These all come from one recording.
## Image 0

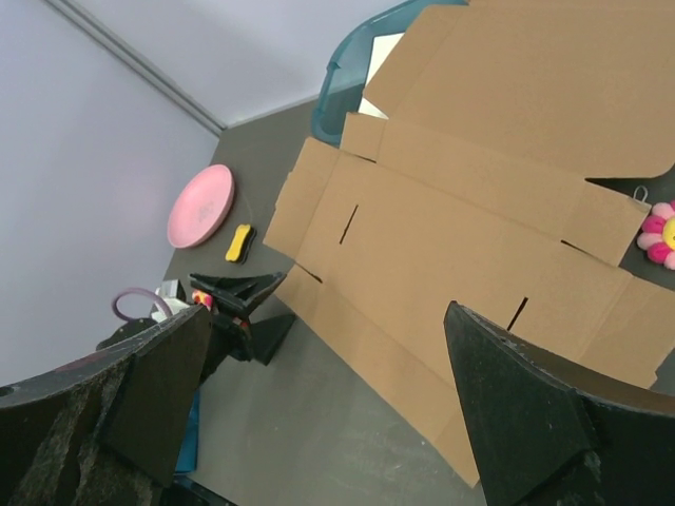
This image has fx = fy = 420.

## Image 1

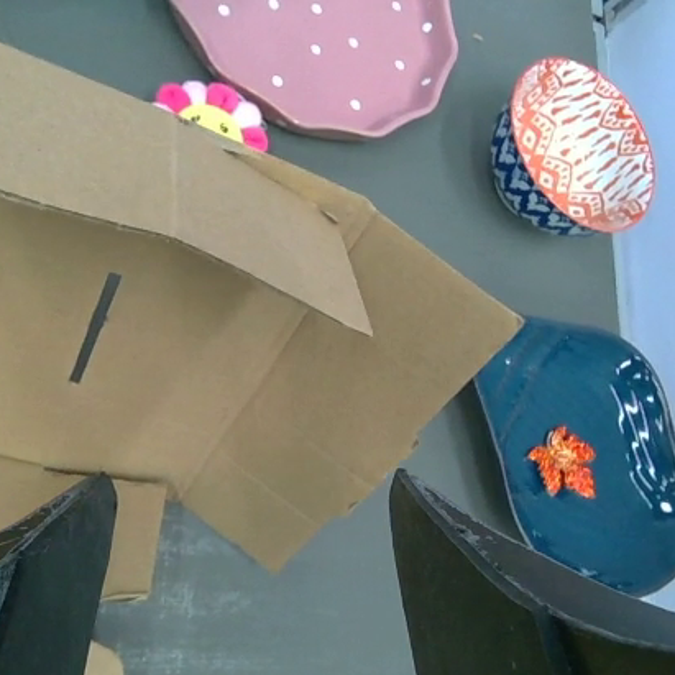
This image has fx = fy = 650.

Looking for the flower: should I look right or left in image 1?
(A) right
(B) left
B
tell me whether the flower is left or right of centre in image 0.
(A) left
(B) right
B
